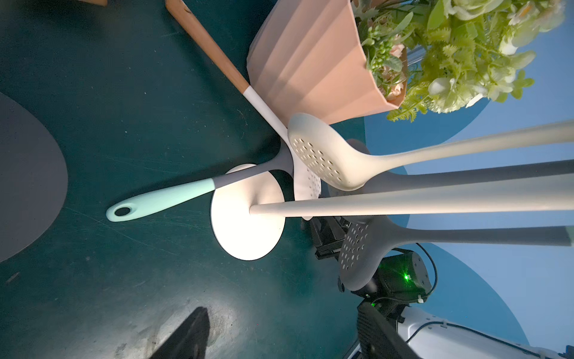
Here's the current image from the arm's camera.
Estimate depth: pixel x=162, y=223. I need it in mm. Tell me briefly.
The z-distance from the camera to pixel x=162, y=223 is 229 mm.

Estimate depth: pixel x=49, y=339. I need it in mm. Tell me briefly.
The z-distance from the camera to pixel x=49, y=339 is 167 mm.

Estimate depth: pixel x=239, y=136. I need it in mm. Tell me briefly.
The z-distance from the camera to pixel x=239, y=136 is 305 mm.

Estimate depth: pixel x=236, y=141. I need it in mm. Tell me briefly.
The z-distance from the camera to pixel x=236, y=141 is 301 mm.

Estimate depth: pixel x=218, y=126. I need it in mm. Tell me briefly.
The z-distance from the camera to pixel x=218, y=126 is 281 mm.

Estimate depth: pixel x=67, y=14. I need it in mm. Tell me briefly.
The z-distance from the camera to pixel x=67, y=14 is 184 mm.

